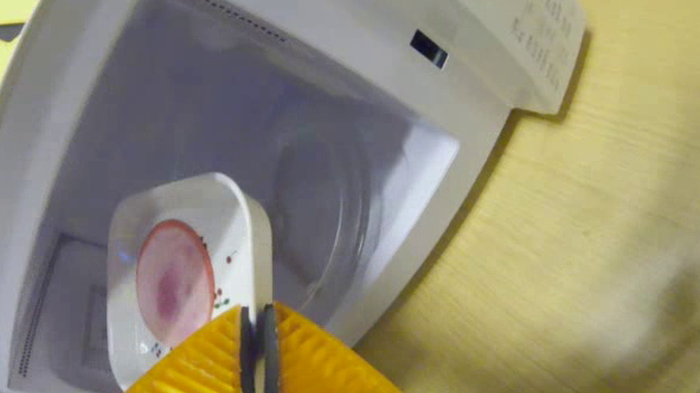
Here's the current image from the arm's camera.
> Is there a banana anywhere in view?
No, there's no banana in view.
> Which has the larger distance to the camera, the spot at (404, 95) or the spot at (489, 198)? Answer in a sentence.
Of the spot at (404, 95) and the spot at (489, 198), the one sitting further away is the spot at (489, 198).
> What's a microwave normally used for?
Heating food and drinks.
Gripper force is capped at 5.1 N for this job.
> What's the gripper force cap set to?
The gripper force cap is 5.1 N.
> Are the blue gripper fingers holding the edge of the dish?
The gripper fingers are orange-yellow with dark tips, not blue.
> Find the difference in distance from the camera, the plate at (193, 258) versus the spot at (248, 374). Answer in a sentence.
The additional distance from the camera to the plate at (193, 258), beyond the spot at (248, 374), is 2.9 inches.
> From the camera, how far is the spot at (320, 354)? Answer in a sentence.
The z-distance from the camera to the spot at (320, 354) is 4.4 inches.
